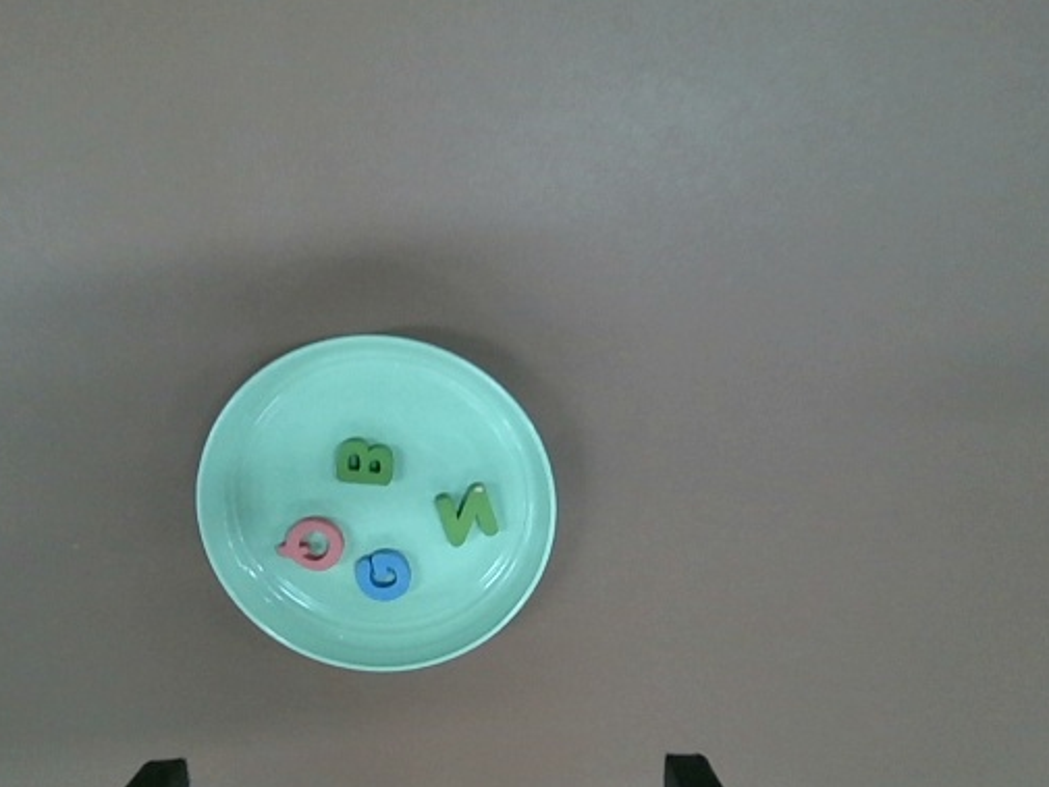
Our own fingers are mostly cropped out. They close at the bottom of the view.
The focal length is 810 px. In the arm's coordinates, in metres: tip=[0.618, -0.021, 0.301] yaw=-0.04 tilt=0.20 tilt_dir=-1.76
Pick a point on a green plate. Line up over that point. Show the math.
Green plate: pixel (258, 466)
Spot straight below the gripper: (470, 421)
Error right in the image ~ -0.122 m
Error up in the image ~ -0.025 m
Image right, in the arm's axes = (cos(yaw), sin(yaw)) = (cos(-0.04), sin(-0.04)) = (0.999, -0.040)
Image up, in the arm's axes = (-sin(yaw), cos(yaw)) = (0.040, 0.999)
Move = error right * image right + error up * image up = -0.122 * (0.999, -0.040) + (-0.025) * (0.040, 0.999) = (-0.123, -0.020) m
Goal = tip + move = (0.618, -0.021) + (-0.123, -0.020) = (0.495, -0.041) m
Distance to move = sqrt((-0.123)**2 + (-0.020)**2) = 0.125 m
Lined up to begin with (within 0.02 m)? 0.125 >= 0.02, so no
